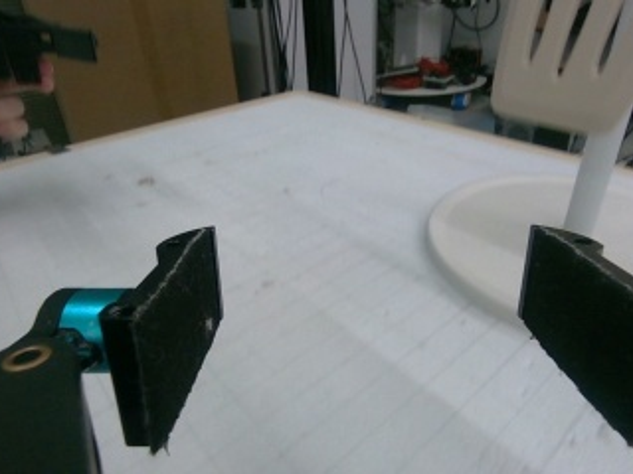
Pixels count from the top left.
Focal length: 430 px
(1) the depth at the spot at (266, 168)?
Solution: 46.6 centimeters
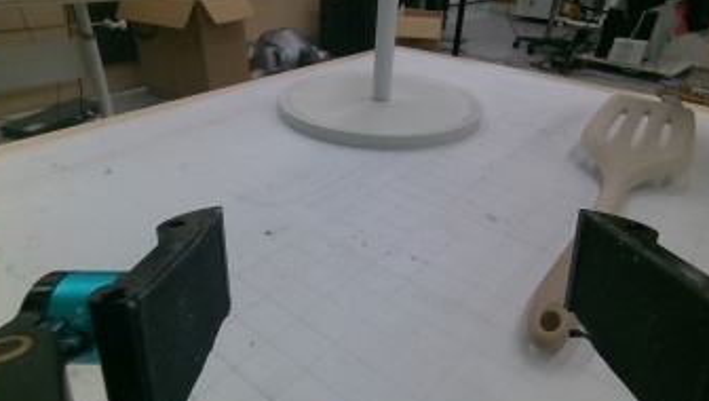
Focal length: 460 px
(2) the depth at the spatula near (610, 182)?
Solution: 33.9 centimeters
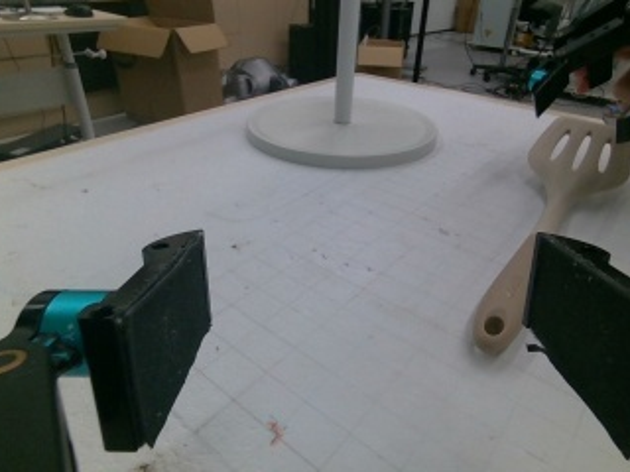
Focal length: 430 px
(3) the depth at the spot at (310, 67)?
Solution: 306.8 centimeters
